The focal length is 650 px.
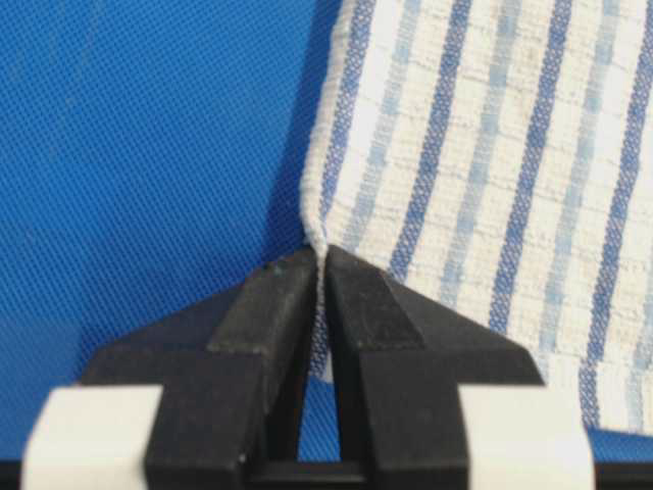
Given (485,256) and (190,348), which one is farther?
(485,256)

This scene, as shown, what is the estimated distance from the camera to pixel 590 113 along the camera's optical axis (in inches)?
6.70

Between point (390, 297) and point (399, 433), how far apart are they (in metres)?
0.04

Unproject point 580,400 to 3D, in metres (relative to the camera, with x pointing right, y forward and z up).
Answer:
(0.069, 0.168, -0.041)

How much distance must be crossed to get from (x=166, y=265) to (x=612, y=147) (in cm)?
11.9

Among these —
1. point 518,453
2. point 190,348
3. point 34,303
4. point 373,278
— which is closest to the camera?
point 518,453

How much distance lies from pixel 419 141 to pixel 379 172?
0.01 metres

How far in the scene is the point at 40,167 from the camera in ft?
0.51

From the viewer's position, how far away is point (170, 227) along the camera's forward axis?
0.518ft

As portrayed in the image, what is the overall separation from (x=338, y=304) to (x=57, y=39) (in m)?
0.10

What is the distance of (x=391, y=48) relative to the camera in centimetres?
16.1

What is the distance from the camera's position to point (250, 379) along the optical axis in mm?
79

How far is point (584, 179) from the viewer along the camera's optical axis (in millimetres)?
170

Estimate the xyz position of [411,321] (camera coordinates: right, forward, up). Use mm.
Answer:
(15, 98, -12)

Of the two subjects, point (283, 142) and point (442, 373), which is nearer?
point (442, 373)

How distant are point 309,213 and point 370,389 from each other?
0.255 feet

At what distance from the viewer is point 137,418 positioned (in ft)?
0.23

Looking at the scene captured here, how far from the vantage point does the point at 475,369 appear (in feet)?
0.26

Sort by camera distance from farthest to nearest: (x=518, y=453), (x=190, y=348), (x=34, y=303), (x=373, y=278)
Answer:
(x=34, y=303), (x=373, y=278), (x=190, y=348), (x=518, y=453)

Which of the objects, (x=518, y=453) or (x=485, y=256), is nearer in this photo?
(x=518, y=453)

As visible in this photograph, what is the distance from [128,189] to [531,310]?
10.6 centimetres

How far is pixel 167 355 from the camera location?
0.08 meters

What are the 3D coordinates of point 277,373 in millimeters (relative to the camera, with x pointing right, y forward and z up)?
(-6, 99, -20)
